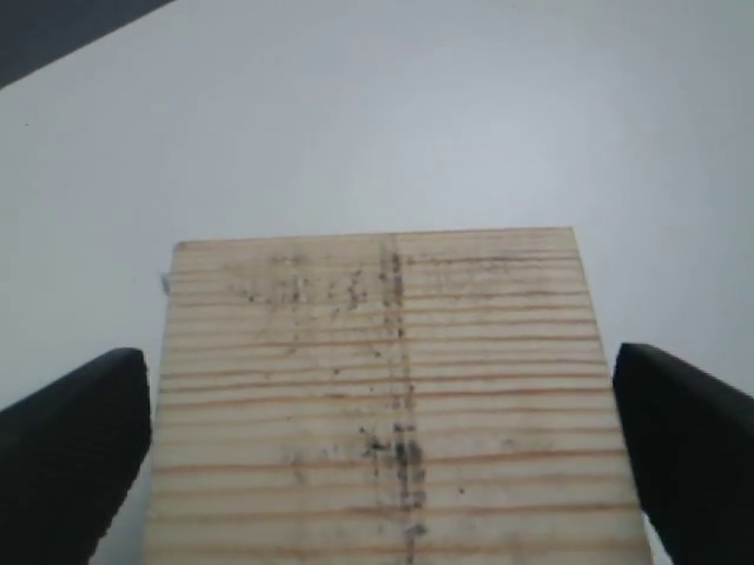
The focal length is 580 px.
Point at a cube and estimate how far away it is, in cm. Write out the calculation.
Position in the image: (377, 390)
Opposite edges: (158, 396), (613, 396)
Span in pixels = 613 - 158 = 455 px
Actual span: about 7.9 cm
Distance from the camera = focal length * actual span / span in pixels = 580 * 7.9 / 455 = 10.1 cm
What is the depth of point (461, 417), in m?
0.100
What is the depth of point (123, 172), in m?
0.213
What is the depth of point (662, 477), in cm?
10.3
